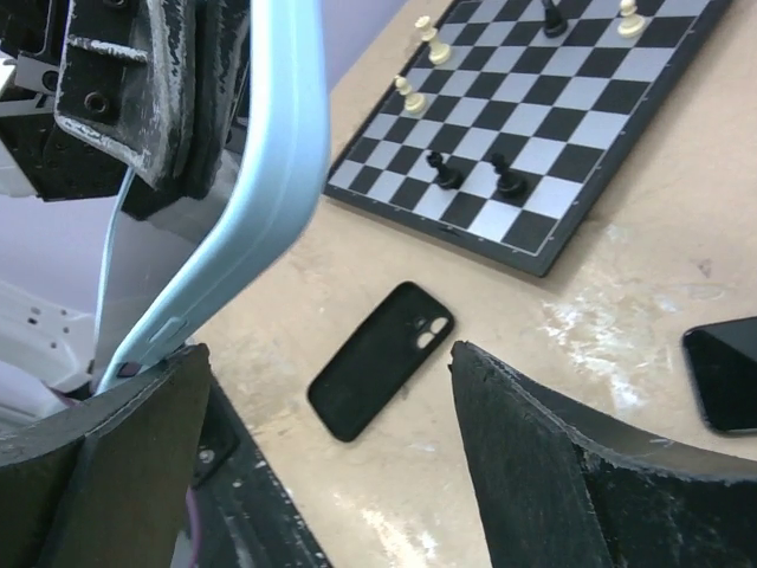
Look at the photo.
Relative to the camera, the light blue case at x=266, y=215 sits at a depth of 7 centimetres.
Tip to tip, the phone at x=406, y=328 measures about 15 centimetres.
